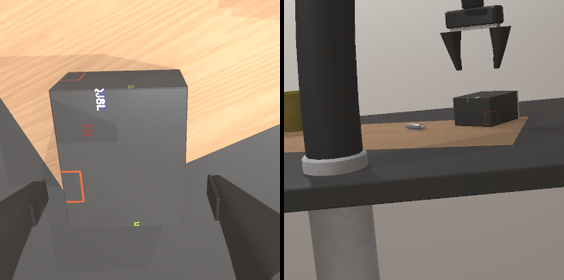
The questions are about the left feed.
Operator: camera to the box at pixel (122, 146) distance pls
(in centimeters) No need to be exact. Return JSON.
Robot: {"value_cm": 20}
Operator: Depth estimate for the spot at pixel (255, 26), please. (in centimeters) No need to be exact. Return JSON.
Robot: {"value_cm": 22}
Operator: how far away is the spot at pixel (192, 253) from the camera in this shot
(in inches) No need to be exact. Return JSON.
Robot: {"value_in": 12}
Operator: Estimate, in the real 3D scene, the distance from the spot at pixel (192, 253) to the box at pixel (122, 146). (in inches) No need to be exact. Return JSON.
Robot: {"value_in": 6}
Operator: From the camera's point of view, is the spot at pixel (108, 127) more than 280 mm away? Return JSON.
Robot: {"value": false}
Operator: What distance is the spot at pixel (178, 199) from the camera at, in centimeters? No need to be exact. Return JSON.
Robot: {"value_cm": 22}
